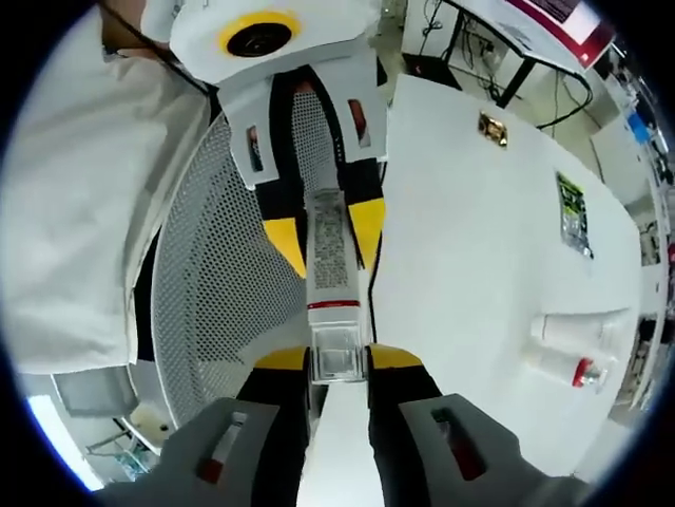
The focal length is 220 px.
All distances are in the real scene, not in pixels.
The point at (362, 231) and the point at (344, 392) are 224 mm apart.
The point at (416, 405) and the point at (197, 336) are 154 mm apart.
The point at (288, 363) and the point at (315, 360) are 21 mm apart.
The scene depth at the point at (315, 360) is 103 mm.
